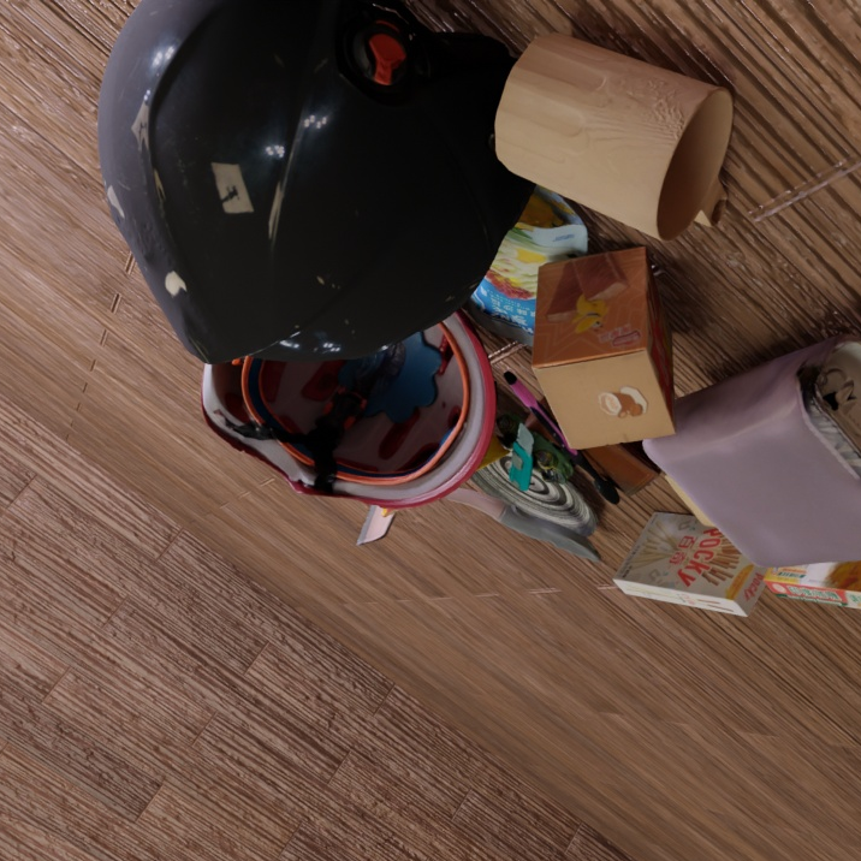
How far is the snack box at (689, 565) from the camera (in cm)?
100.4
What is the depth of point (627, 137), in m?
0.572
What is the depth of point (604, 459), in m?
0.971
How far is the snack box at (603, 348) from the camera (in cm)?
75.0
